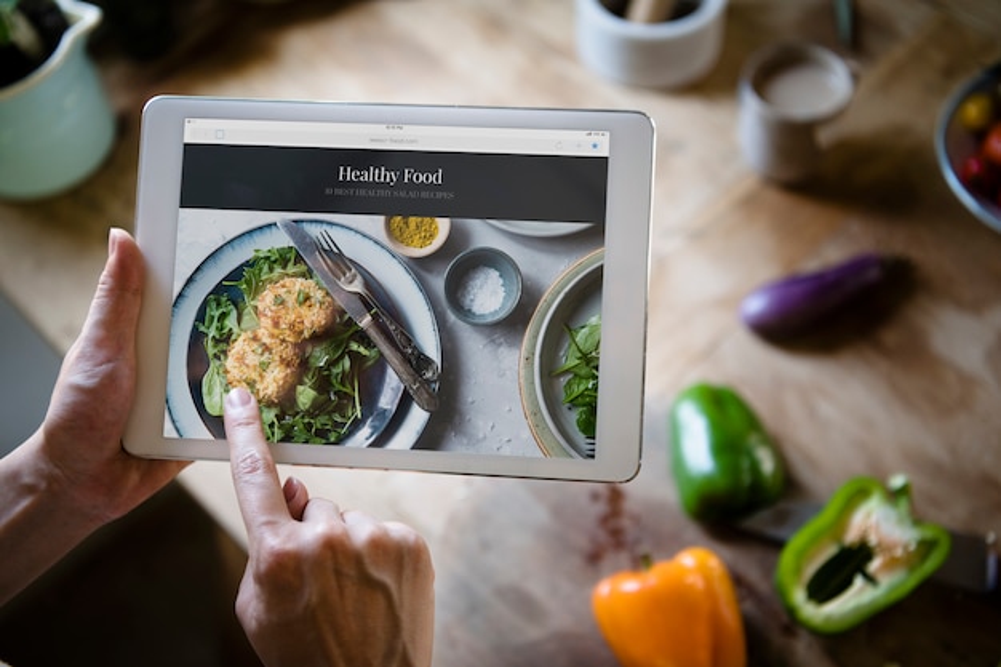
<question>The white tablet located at [374, 293]: how wide? Tell me briefly.</question>
<answer>Width-wise, the white tablet located at [374, 293] comes in at 26.1 centimetres.</answer>
<question>At what distance from the camera does the green bell pepper located at [857, 555] appear? Tell me briefly.</question>
<answer>From the lens, the green bell pepper located at [857, 555] is about 91.6 centimetres away.</answer>
<question>Planning a pinch grasp on the green bell pepper located at [857, 555]: how wide is it? Tell me briefly.</question>
<answer>The breadth of the green bell pepper located at [857, 555] is about 9.2 centimetres.</answer>
